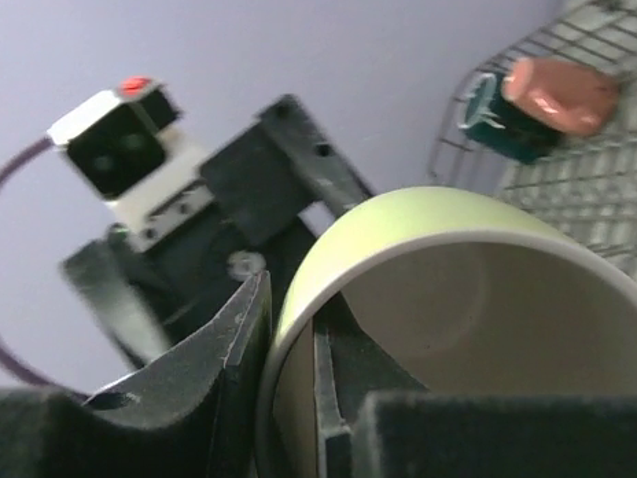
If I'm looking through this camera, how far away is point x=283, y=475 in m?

0.118 meters

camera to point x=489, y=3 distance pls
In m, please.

0.800 meters

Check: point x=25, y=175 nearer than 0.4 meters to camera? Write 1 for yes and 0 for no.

0

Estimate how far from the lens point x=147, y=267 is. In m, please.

0.288 meters

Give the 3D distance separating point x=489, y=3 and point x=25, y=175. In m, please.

0.650 meters

